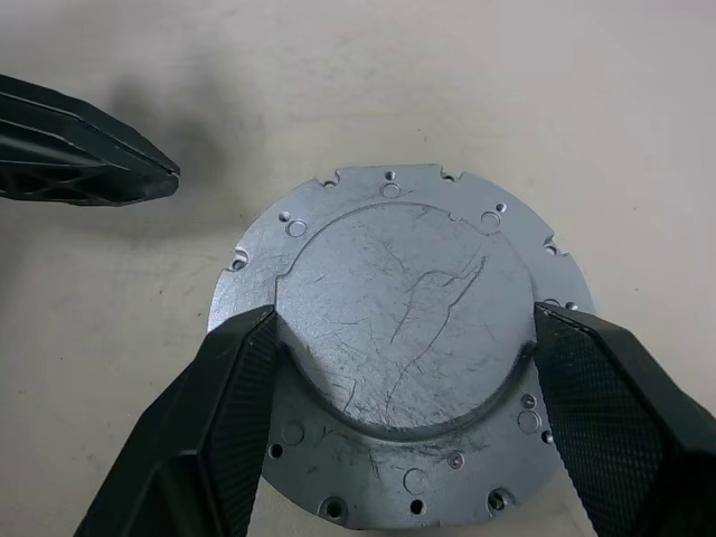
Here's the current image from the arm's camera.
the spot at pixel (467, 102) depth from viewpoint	18.7 cm.
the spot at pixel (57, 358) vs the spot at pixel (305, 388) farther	The spot at pixel (57, 358).
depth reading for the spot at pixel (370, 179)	11.8 cm.
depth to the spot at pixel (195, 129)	17.5 cm.
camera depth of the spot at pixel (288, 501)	11.2 cm.
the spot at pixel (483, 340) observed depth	9.5 cm.
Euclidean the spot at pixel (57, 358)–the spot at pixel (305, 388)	8.3 cm.
